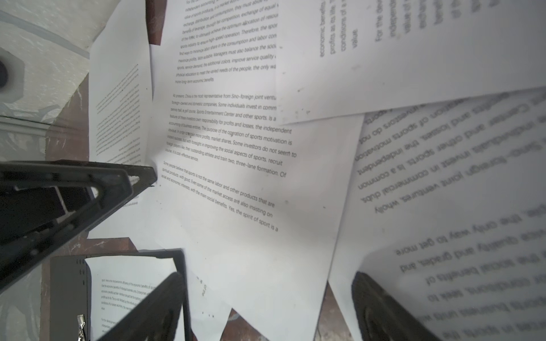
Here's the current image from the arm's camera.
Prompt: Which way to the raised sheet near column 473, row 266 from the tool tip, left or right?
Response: Right

